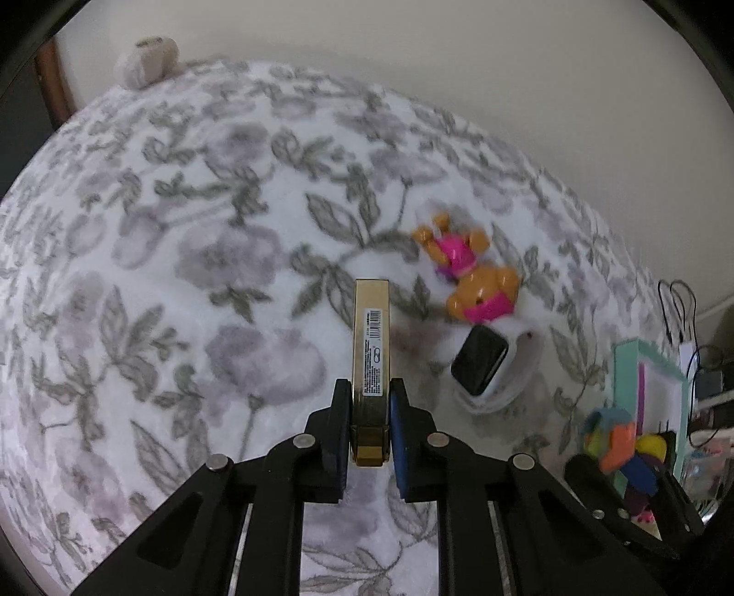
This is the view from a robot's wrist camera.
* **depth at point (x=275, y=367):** 14.5 centimetres.
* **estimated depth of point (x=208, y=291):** 15.1 centimetres.
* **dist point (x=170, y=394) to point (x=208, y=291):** 6.6 centimetres.
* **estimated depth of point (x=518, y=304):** 18.8 centimetres.
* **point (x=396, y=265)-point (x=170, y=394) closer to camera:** Point (x=170, y=394).
